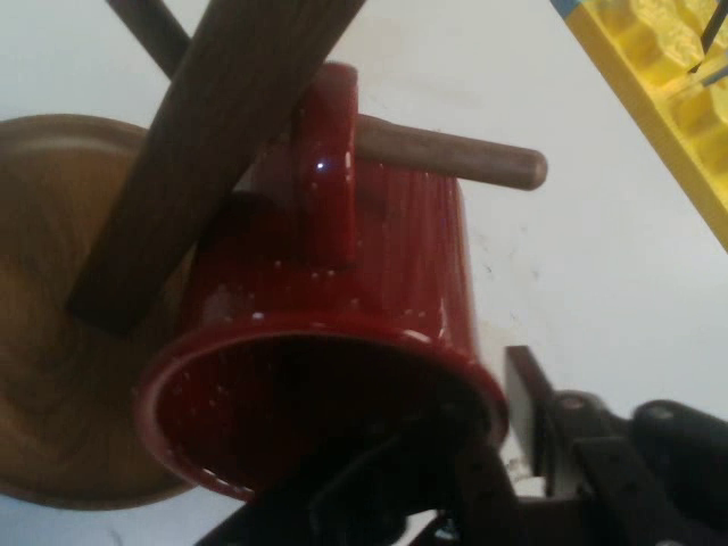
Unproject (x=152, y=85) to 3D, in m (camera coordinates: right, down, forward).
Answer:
(-0.096, -0.085, 0.315)

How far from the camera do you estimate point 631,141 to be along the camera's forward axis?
0.528 meters

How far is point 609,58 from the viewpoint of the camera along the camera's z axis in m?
0.775

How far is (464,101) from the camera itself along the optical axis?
1.439 ft

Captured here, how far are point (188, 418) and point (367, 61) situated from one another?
0.922 feet

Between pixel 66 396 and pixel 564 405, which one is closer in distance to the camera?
pixel 564 405

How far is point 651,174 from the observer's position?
1.717 feet

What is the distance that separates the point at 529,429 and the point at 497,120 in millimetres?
330

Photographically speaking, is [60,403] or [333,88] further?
[60,403]

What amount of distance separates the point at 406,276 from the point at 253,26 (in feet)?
0.195

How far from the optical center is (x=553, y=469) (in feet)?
0.434

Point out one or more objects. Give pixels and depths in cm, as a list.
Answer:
- glossy red ceramic mug (342, 330): 13.8 cm

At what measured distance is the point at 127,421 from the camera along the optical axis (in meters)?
0.235

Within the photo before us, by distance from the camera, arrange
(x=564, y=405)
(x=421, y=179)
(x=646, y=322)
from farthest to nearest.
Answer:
(x=646, y=322)
(x=421, y=179)
(x=564, y=405)

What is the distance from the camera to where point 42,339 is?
0.761 ft

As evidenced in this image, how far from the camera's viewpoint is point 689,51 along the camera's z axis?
79.2cm

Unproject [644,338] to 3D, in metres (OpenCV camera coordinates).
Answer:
(0.175, 0.042, 0.433)
